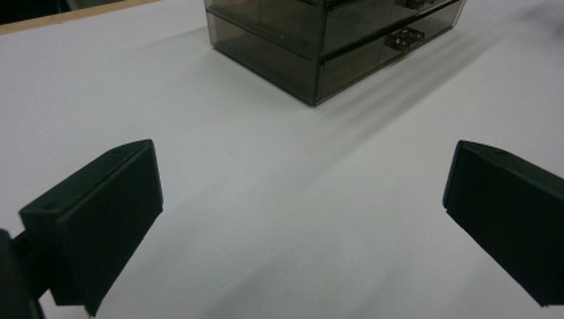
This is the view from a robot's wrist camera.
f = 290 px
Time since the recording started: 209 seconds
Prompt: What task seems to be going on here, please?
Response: The exact task isn't clear, but an open gripper seems to be approaching a box with drawers.

Prompt: Which lies at the greater depth: the point at [337, 21] or the point at [197, 294]?
Response: the point at [337, 21]

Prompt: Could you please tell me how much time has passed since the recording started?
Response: 209 seconds have passed since the recording started.

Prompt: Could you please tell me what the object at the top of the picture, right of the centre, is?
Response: A smoky, see-through drawer box

Prompt: What's the camera depth reading for the point at [301, 15]?
Response: 17.6 centimetres

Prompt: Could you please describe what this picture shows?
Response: Two dark gripper fingers are held open over a white surface, with a smoky see-through box with drawers partly in view at the top.

